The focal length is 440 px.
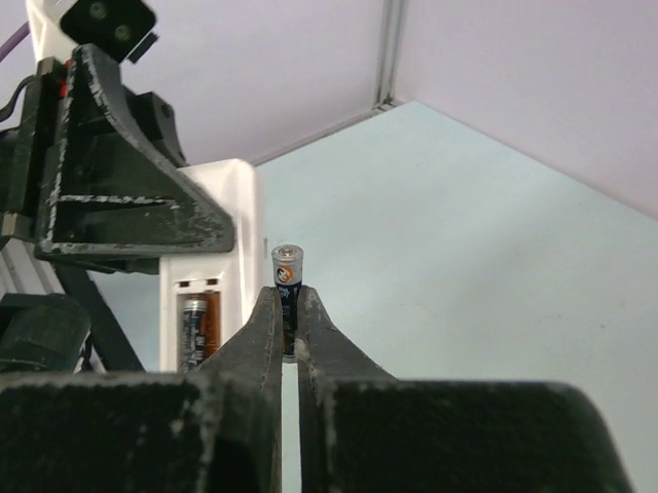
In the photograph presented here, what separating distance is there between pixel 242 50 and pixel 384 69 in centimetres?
35.7

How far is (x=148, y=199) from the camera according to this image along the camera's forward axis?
0.180 m

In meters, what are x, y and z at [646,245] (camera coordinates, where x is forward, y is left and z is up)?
(0.643, -0.437, 0.001)

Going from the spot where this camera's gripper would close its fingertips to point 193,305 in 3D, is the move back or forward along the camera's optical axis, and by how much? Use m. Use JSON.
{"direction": "forward", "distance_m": 0.034}

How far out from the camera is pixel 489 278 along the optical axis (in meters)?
0.588

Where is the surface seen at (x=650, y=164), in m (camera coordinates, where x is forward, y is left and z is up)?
(0.667, -0.458, 0.117)

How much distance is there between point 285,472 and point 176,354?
13.2cm

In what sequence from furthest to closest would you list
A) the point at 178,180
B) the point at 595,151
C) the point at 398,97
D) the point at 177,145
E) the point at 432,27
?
the point at 398,97 → the point at 432,27 → the point at 595,151 → the point at 177,145 → the point at 178,180

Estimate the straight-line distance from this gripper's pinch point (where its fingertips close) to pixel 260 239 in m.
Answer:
0.049

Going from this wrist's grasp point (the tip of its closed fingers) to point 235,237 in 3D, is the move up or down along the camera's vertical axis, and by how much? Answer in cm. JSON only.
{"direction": "up", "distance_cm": 2.1}

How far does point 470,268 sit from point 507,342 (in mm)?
115

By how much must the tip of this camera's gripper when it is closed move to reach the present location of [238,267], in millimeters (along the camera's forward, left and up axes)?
(30, 25, 9)

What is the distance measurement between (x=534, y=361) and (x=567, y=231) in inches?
9.54

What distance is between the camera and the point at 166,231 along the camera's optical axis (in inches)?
6.99

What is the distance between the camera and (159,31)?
59.4cm

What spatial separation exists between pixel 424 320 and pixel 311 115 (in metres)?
0.519

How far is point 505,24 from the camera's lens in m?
0.731

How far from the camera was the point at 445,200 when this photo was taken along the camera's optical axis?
2.300 ft

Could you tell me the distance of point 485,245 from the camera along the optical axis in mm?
632

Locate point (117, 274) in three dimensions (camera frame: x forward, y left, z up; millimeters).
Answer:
(569, 283, -38)

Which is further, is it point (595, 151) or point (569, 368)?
point (595, 151)

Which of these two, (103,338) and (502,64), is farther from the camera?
(502,64)

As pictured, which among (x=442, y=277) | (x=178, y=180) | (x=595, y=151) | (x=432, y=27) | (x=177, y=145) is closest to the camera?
(x=178, y=180)

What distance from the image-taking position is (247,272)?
18.0cm

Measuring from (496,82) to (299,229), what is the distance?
44.7 centimetres

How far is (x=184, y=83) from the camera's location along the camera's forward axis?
66.2cm

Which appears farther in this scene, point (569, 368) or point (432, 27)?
point (432, 27)
